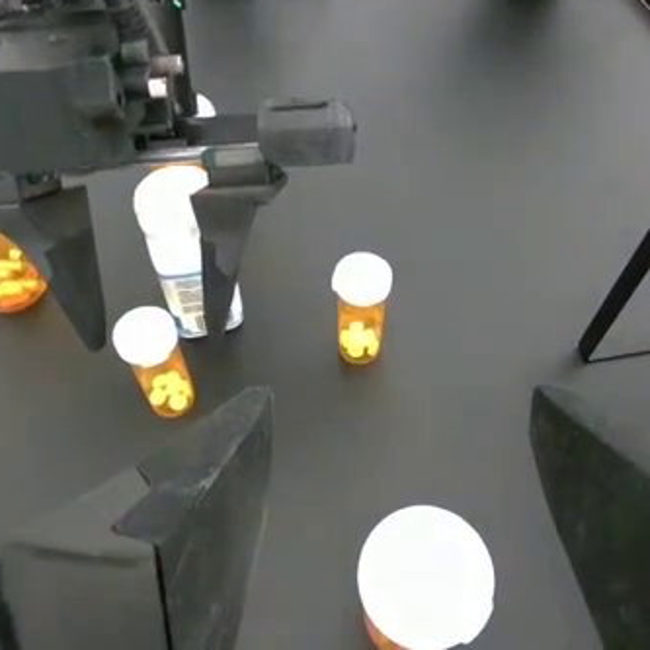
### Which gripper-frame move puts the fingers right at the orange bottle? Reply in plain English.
Head 0.7 inches to the right, 4.0 inches down and 2.6 inches forward.

